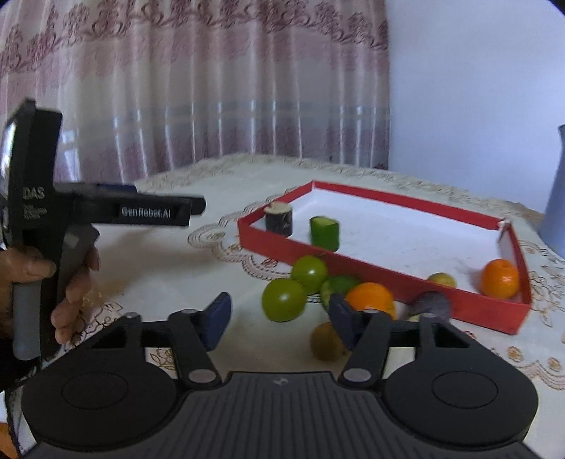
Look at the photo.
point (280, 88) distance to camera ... 971 millimeters.
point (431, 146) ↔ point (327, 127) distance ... 495 millimeters.
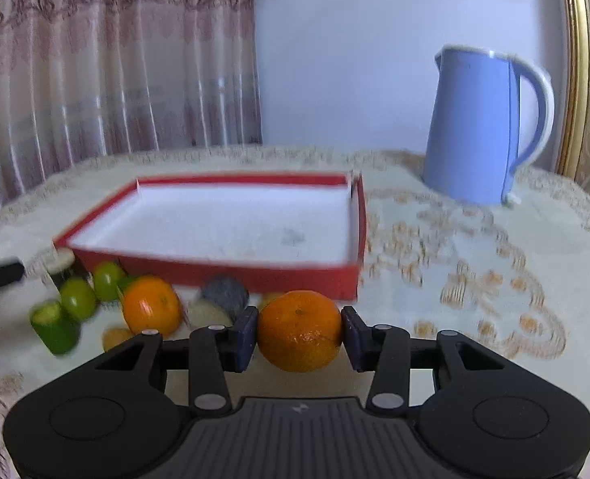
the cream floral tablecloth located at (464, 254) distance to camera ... 275 millimeters.
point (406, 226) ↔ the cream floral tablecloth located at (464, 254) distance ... 78 millimeters.
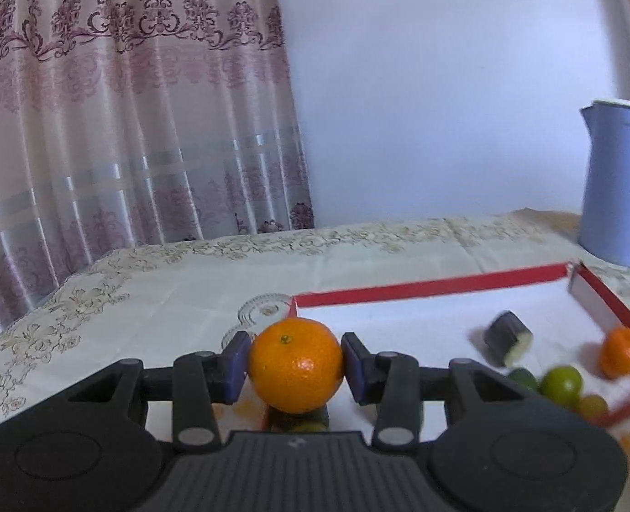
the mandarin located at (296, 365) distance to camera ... 119 millimeters.
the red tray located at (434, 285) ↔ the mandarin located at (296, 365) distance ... 237 millimeters.
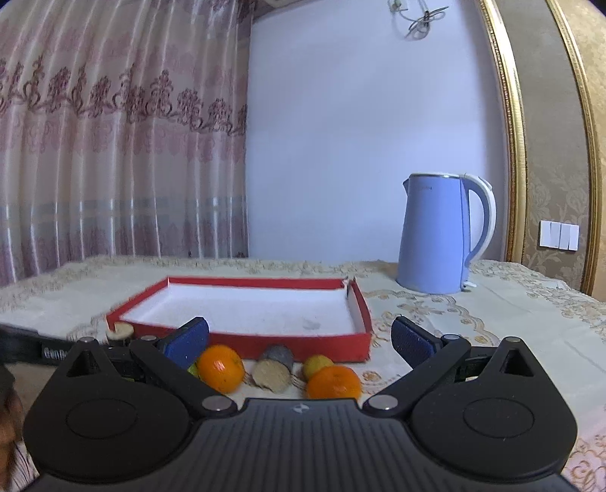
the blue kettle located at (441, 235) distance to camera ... 483 millimeters.
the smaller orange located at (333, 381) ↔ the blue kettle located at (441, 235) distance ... 386 millimeters.
